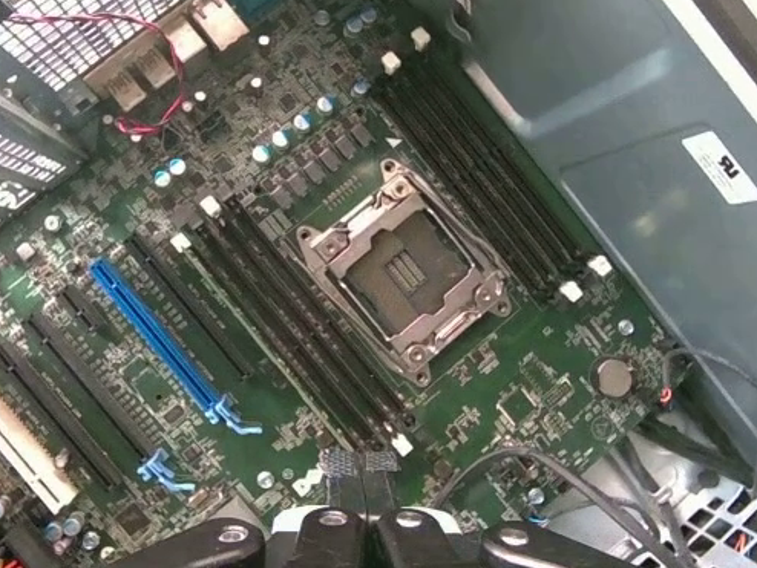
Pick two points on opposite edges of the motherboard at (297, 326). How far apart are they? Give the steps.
True span ≈ 30.9 cm
Endpoints: (51, 544), (512, 136)
Apparent span = √((512 - 51)² + (544 - 136)²) = 616 px
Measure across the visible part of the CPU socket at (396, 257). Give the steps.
True span ≈ 8.4 cm
Endpoints: (353, 209), (462, 331)
Apparent span = √((462 - 353)² + (331 - 209)²) = 164 px
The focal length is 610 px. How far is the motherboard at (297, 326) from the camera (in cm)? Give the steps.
Distance from the camera = focal length × true span / apparent span = 610 × 30.9 / 616 = 30.6 cm
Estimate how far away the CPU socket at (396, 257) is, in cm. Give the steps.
Distance from the camera = focal length × true span / apparent span = 610 × 8.4 / 164 = 31.2 cm
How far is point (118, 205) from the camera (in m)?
0.302
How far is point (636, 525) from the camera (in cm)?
25.7
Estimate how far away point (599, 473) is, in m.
0.338
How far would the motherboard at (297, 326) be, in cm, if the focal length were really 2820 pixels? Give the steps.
Distance from the camera = focal length × true span / apparent span = 2820 × 30.9 / 616 = 141.5 cm
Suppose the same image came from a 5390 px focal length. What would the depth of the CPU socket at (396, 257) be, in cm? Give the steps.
Distance from the camera = focal length × true span / apparent span = 5390 × 8.4 / 164 = 276.1 cm
